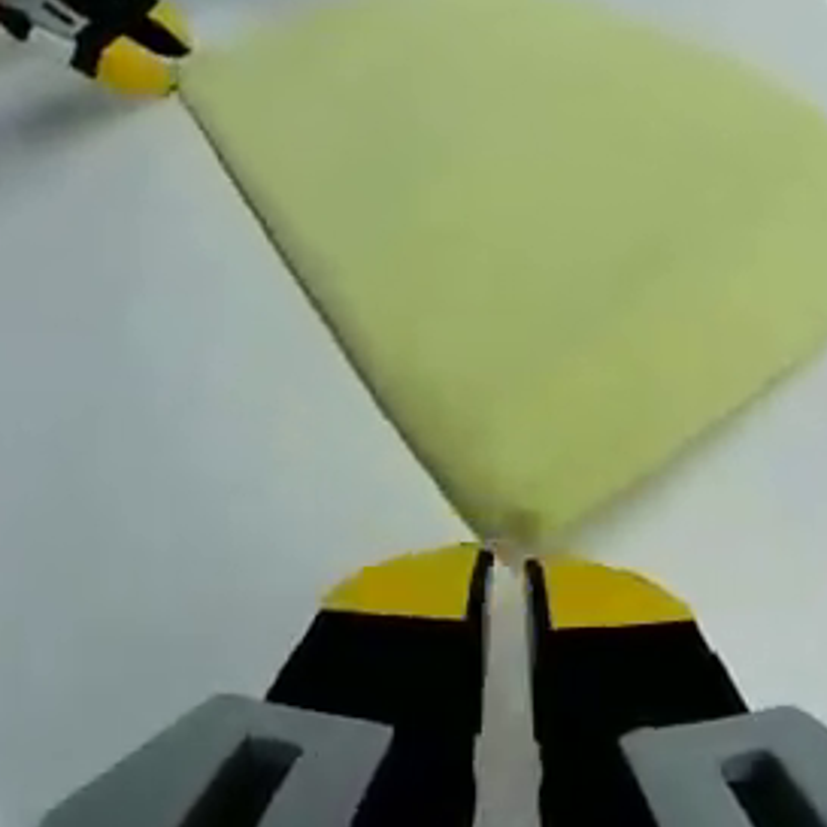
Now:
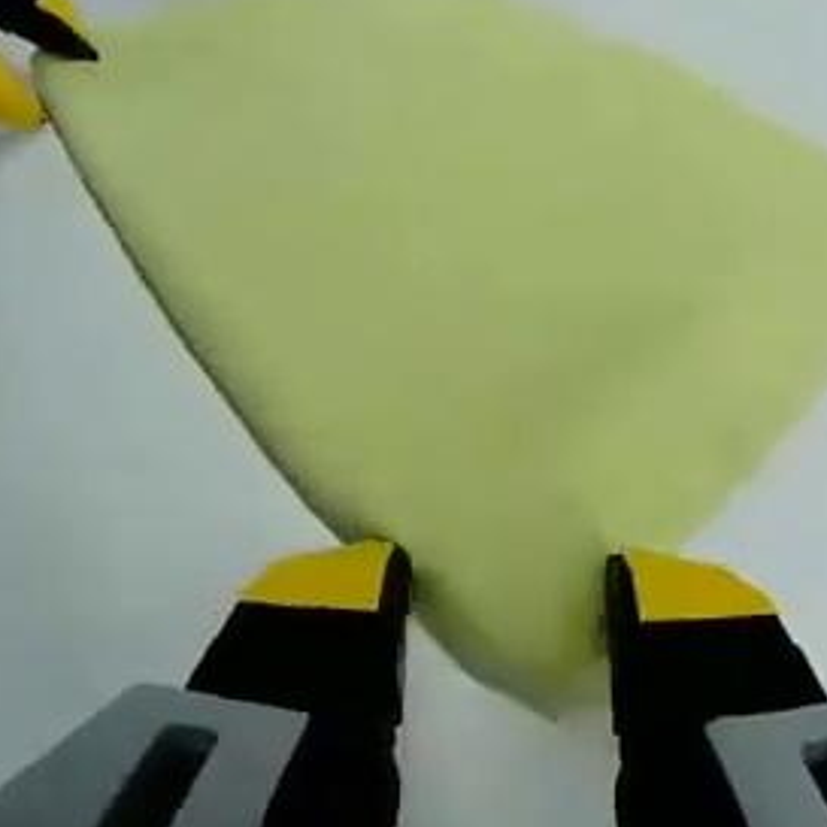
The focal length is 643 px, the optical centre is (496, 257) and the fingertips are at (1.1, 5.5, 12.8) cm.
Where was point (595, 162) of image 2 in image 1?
[657, 147]
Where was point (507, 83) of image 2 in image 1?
[590, 84]
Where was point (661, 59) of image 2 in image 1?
[733, 64]
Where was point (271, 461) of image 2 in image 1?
[355, 366]
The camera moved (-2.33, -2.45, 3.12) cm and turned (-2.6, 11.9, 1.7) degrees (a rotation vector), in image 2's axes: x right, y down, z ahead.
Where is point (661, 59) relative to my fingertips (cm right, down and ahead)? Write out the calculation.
Same point in image 1: (733, 64)
Lens distortion: too large to triangulate
Depth by eye ≈ 28.6 cm
Right of the camera ≈ 7.8 cm
Down from the camera ≈ -9.4 cm
Offset = (right, down, depth) - fingertips = (7.8, -9.4, 28.6) - (1.1, 5.5, 12.8) = (6.7, -14.9, 15.8) cm
If I closed now, would that point be between the fingertips? no
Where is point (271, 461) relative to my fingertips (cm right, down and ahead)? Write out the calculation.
Same point in image 1: (355, 366)
Lens distortion: too large to triangulate
Depth by eye ≈ 13.5 cm
Right of the camera ≈ -5.1 cm
Down from the camera ≈ 4.7 cm
Offset = (right, down, depth) - fingertips = (-5.1, 4.7, 13.5) - (1.1, 5.5, 12.8) = (-6.2, -0.8, 0.7) cm
If I closed now, would that point be between the fingertips? no
